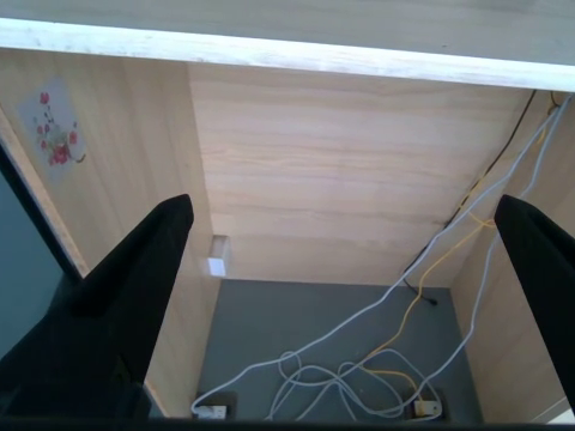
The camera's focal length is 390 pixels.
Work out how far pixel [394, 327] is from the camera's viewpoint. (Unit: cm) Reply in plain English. In this image, the depth of pixel [394, 327] is roughly 112.1 centimetres.
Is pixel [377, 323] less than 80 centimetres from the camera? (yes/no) No
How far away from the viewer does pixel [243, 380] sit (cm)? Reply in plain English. Relative to the camera, pixel [243, 380] sits at a depth of 104.1 centimetres.
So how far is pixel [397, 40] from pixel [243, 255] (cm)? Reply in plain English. The direct distance between pixel [397, 40] and pixel [243, 255] works out to 93.2 centimetres.
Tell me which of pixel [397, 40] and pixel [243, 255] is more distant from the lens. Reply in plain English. From the camera's viewpoint, the farther of pixel [397, 40] and pixel [243, 255] is pixel [243, 255].
